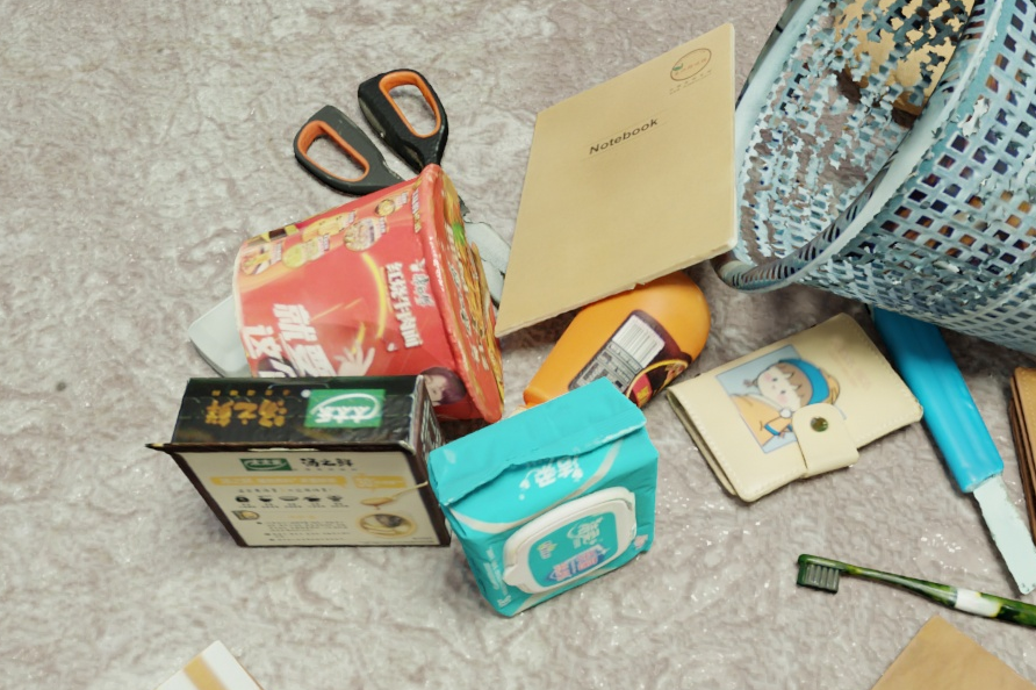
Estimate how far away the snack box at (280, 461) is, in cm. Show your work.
Edges: (148, 446), (441, 444)
True size ≈ 14.0 cm
Apparent size = √((441 − 148)² + (446 − 444)²) = 293 px
Focal length ≈ 1070 px
Distance from the camera = focal length × true size / apparent size = 1070 × 14.0 / 293 = 51.1 cm
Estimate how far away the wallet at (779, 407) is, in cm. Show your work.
Edges: (700, 452), (892, 368)
True size ≈ 11.4 cm
Apparent size = √((892 − 700)² + (452 − 368)²) = 210 px
Distance from the camera = focal length × true size / apparent size = 1070 × 11.4 / 210 = 58.1 cm
